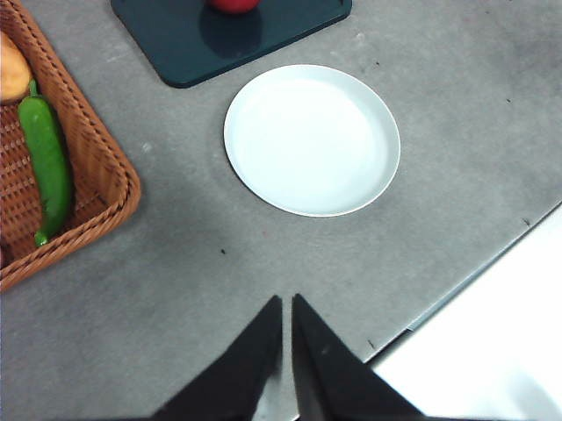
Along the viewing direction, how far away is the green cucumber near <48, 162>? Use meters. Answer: 0.351 meters
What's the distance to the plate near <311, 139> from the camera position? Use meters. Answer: 0.432 meters
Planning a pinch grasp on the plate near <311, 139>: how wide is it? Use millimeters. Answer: 187 millimeters
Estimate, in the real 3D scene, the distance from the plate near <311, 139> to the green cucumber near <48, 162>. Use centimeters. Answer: 25.1 centimeters
